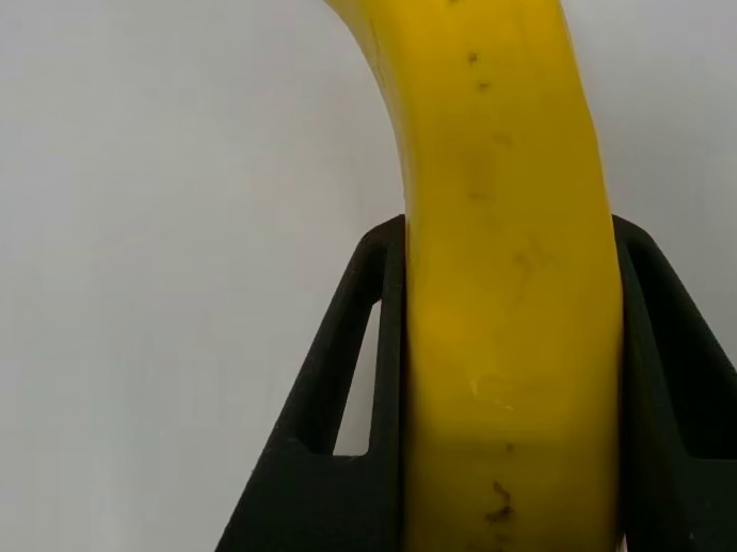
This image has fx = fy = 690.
the spot at pixel column 717, row 551 z distance from camera:
0.062 m.
the spot at pixel column 462, row 261 z distance from camera:
0.084 m.
the spot at pixel column 79, row 134 z distance from camera:
0.202 m.
the spot at pixel column 730, row 507 z distance from camera:
0.066 m.
the spot at pixel column 624, row 62 z distance from camera:
0.202 m.
the spot at pixel column 163, row 147 z distance from camera:
0.199 m.
